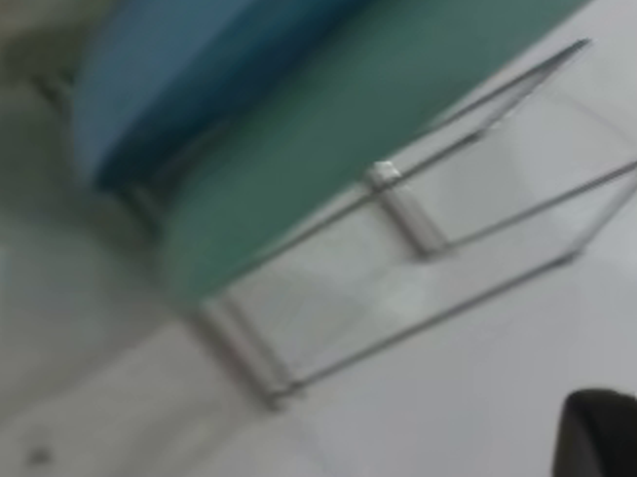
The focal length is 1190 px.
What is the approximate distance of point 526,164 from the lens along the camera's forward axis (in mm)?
466

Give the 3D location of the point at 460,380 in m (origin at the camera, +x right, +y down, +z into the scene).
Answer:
(0.048, 0.049, 0.417)

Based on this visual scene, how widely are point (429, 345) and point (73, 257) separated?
131 mm

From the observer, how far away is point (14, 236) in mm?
342

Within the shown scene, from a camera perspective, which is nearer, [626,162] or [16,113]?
[16,113]

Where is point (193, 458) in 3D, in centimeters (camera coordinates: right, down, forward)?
(-3.7, 6.5, 35.3)

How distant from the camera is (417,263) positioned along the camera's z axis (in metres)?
0.42

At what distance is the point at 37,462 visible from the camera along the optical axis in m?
0.33

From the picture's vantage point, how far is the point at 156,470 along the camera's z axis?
0.34 meters

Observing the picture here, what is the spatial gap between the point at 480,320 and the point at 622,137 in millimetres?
120

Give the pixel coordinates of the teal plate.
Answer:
(493, 16)

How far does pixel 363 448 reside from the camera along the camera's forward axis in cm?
38.7

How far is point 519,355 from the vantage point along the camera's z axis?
0.43 m

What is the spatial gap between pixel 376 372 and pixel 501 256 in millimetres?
77

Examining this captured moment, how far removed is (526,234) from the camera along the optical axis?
45.5 cm

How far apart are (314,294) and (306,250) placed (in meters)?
0.01

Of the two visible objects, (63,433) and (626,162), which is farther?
(626,162)
